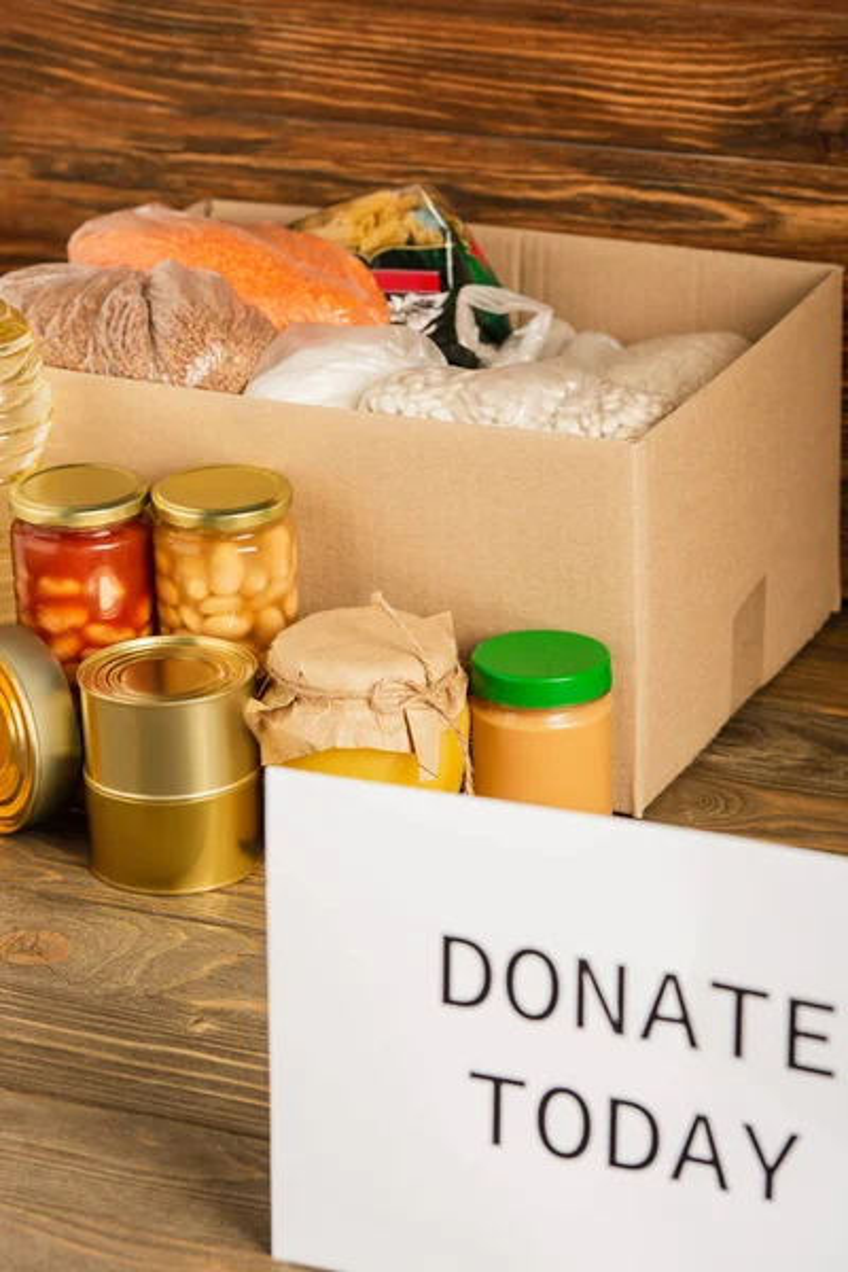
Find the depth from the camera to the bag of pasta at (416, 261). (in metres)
Approximately 1.727 m.

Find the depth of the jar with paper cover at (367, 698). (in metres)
Approximately 1.426 m.

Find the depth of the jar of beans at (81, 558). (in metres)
Approximately 1.521 m.

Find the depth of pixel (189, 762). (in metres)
Approximately 1.442 m.

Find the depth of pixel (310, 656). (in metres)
Approximately 1.440 m.

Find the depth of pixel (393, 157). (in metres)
Approximately 1.835 m.

